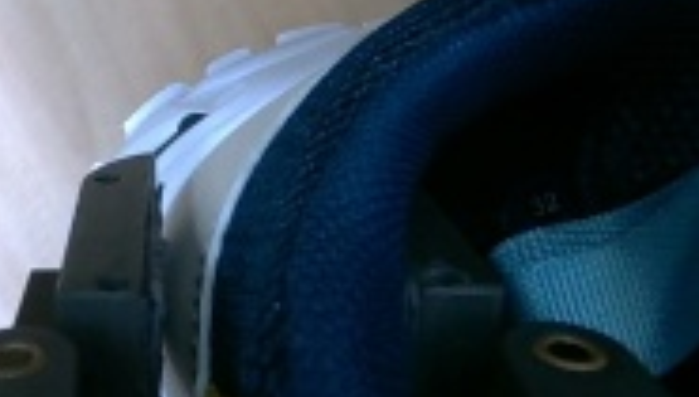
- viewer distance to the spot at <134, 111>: 203 millimetres
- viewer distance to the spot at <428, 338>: 77 millimetres
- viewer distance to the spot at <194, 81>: 205 millimetres
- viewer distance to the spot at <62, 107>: 201 millimetres
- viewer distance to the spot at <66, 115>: 201 millimetres
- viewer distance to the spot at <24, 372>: 65 millimetres
